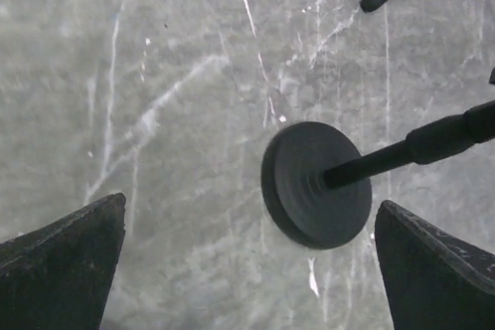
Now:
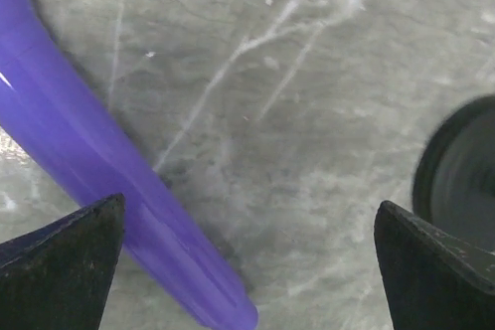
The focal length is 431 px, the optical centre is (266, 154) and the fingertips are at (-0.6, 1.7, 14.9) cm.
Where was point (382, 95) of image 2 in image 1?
[208, 172]
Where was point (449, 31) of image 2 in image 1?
[225, 108]
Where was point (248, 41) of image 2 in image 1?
[91, 187]
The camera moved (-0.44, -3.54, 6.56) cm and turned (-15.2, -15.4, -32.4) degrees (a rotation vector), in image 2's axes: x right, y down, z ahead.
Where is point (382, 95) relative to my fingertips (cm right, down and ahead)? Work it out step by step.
Same point in image 1: (208, 172)
Lens distortion: small
Corrected for the turn = (208, 172) rotated by (15.2, 15.4, 32.4) degrees = (351, 59)
Shift in y = 59 - 95 = -36 px
Pixels from centre = 59 - 154 = -95 px
Depth = (focal length * move down - pixels from centre * move ahead) / shift = (431 * (-3.54) - (-95) * 6.56) / (-36) = (-1525.74 - (-623.2)) / (-36) = -902.54 / (-36) = 25.1 cm
Right of the camera = (x - centre x) * depth / focal length = (382 - 266) * 25.1 / 431 = 6.8 cm
Down from the camera = (y - centre y) * depth / focal length = (95 - 154) * 25.1 / 431 = -3.4 cm
From the fingertips = (right, down, depth) - fingertips = (6.8, -3.4, 25.1) - (-0.6, 1.7, 14.9) = (7.4, -5.1, 10.2) cm
Between the fingers? no
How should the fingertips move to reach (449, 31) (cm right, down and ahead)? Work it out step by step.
Same point in image 1: (225, 108)
Lens distortion: small
Corrected for the turn = (225, 108) rotated by (15.2, 15.4, 32.4) degrees = (405, 7)
Shift in x = 405 - 449 = -44 px
Pixels from centre = 405 - 266 = 139 px
Depth = (focal length * move right - pixels from centre * move ahead) / shift = (431 * (-0.44) - 139 * 6.56) / (-44) = (-189.64 - 911.84) / (-44) = -1101.48 / (-44) = 25.0 cm
Right of the camera = (x - centre x) * depth / focal length = (449 - 266) * 25.0 / 431 = 10.6 cm
Down from the camera = (y - centre y) * depth / focal length = (31 - 154) * 25.0 / 431 = -7.1 cm
From the fingertips = (right, down, depth) - fingertips = (10.6, -7.1, 25.0) - (-0.6, 1.7, 14.9) = (11.2, -8.8, 10.1) cm
Between the fingers? no
